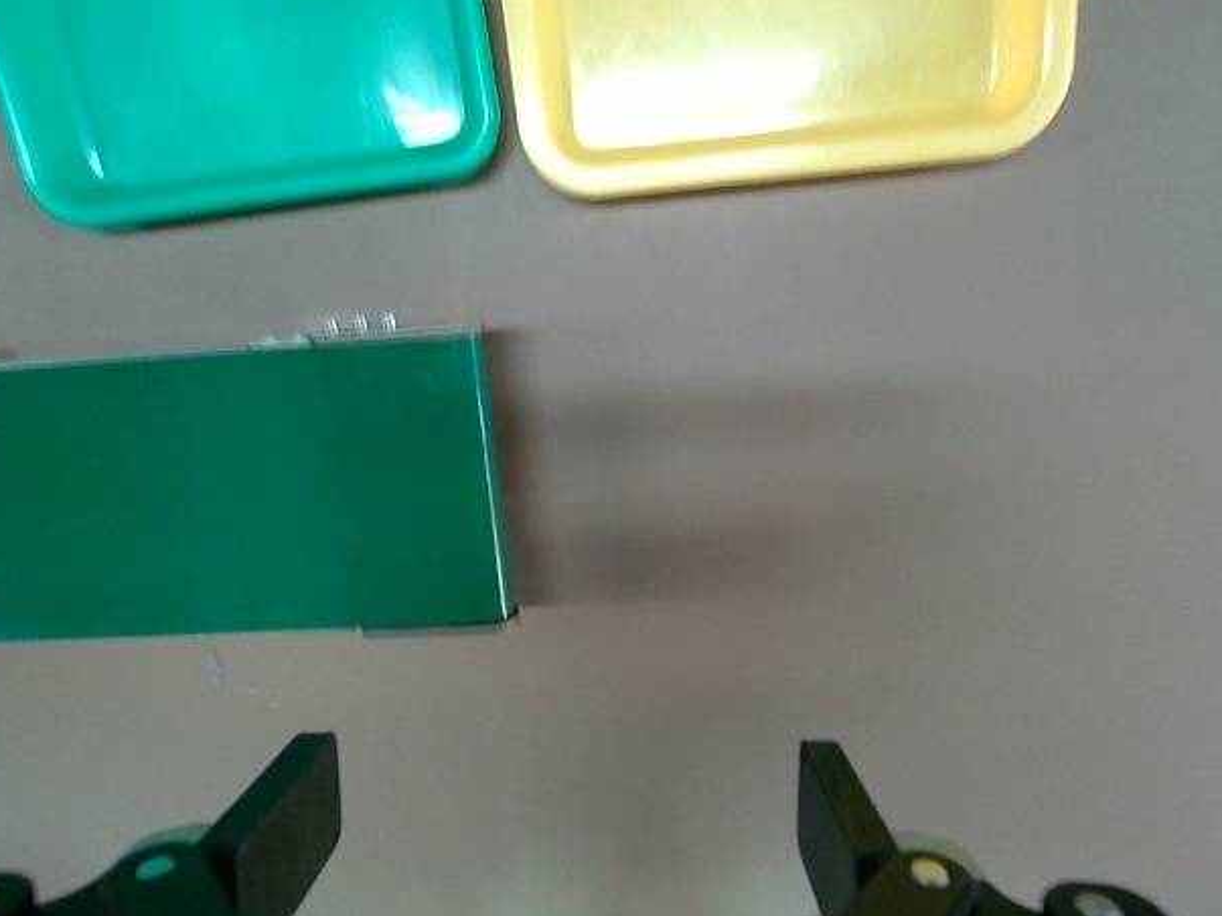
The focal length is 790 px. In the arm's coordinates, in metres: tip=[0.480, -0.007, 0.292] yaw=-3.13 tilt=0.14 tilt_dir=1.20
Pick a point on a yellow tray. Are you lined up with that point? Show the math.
Yellow tray: at (651, 86)
Going straight down, the gripper lands at: (629, 452)
Offset right in the image ≈ 0.014 m
Offset up in the image ≈ 0.194 m
Image right, in the arm's axes = (cos(yaw), sin(yaw)) = (cos(-3.13), sin(-3.13)) = (-1.000, -0.012)
Image up, in the arm's axes = (-sin(yaw), cos(yaw)) = (0.012, -1.000)
Move = offset right × image right + offset up × image up = 0.014 × (-1.000, -0.012) + 0.194 × (0.012, -1.000) = (-0.012, -0.194) m
New position = tip + move = (0.480, -0.007) + (-0.012, -0.194) = (0.468, -0.201) m
Distance to move = √((-0.012)² + (-0.194)²) = 0.194 m
Lined up (within 0.02 m)? 0.194 ≥ 0.02, so no
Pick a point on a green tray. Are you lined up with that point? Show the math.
Green tray: at (278, 489)
Going straight down, the gripper lands at: (629, 452)
Offset right in the image ≈ -0.175 m
Offset up in the image ≈ -0.003 m
Image right, in the arm's axes = (cos(yaw), sin(yaw)) = (cos(-3.13), sin(-3.13)) = (-1.000, -0.012)
Image up, in the arm's axes = (-sin(yaw), cos(yaw)) = (0.012, -1.000)
Move = offset right × image right + offset up × image up = -0.175 × (-1.000, -0.012) + (-0.003) × (0.012, -1.000) = (0.175, 0.005) m
New position = tip + move = (0.480, -0.007) + (0.175, 0.005) = (0.655, -0.002) m
Distance to move = √(0.175² + 0.005²) = 0.175 m
Lined up (within 0.02 m)? 0.175 ≥ 0.02, so no
